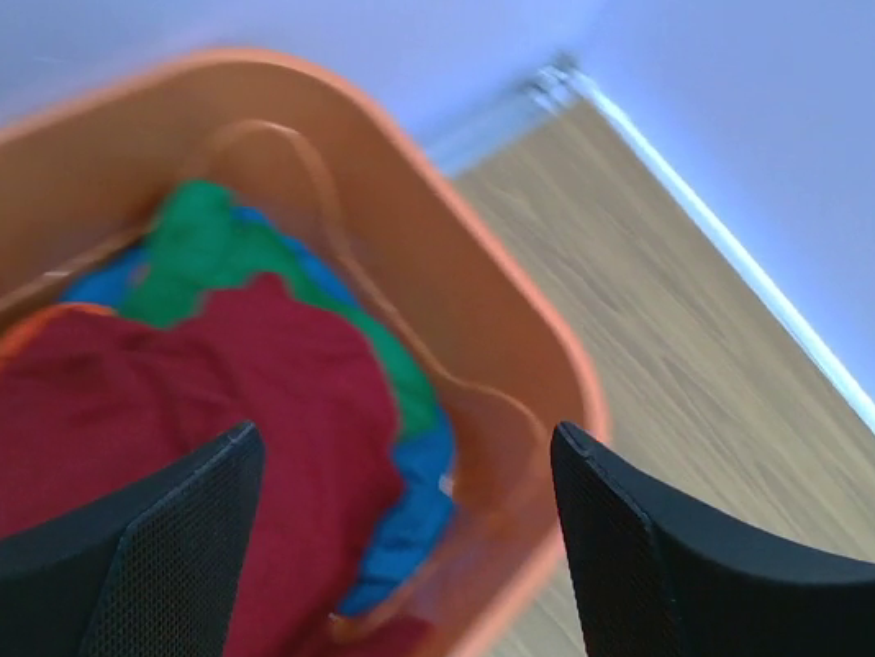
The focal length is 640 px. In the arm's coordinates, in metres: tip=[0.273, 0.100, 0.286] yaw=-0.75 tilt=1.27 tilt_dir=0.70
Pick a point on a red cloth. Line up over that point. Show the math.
Red cloth: pixel (104, 400)
Spot straight below the gripper: (299, 514)
Offset right in the image ≈ -0.079 m
Offset up in the image ≈ 0.036 m
Image right, in the arm's axes = (cos(yaw), sin(yaw)) = (cos(-0.75), sin(-0.75)) = (0.732, -0.682)
Image up, in the arm's axes = (-sin(yaw), cos(yaw)) = (0.682, 0.732)
Move = offset right · image right + offset up · image up = -0.079 · (0.732, -0.682) + 0.036 · (0.682, 0.732) = (-0.033, 0.080) m
New position = tip + move = (0.273, 0.100) + (-0.033, 0.080) = (0.240, 0.180) m
Distance to move = √((-0.033)² + 0.080²) = 0.087 m
Lined up already (within 0.02 m)? 0.087 ≥ 0.02, so no
